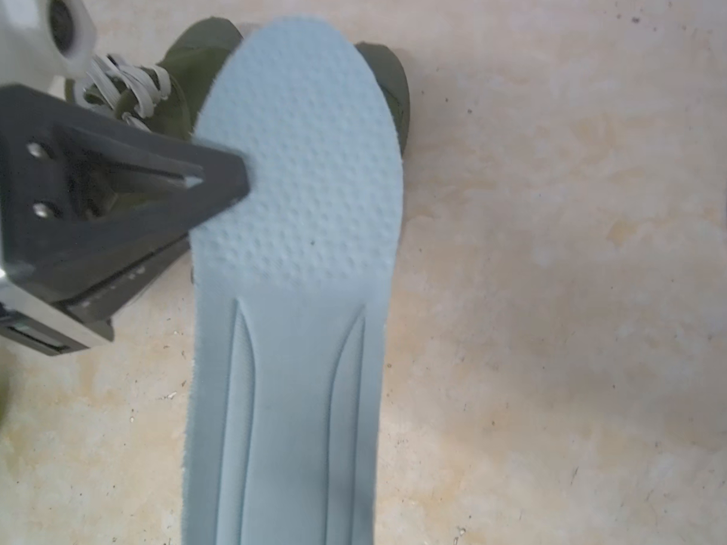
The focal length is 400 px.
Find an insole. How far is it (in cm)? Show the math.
Location: (293, 258)
Edge pixels: (196, 341), (383, 349)
Apparent size = √((383 − 196)² + (349 − 341)²) = 187 px
True size ≈ 6.4 cm
Depth = focal length × true size ÷ apparent size = 400 × 6.4 ÷ 187 = 13.7 cm
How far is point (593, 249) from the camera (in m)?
0.277
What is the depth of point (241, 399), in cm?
13.6
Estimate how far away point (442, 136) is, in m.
0.330
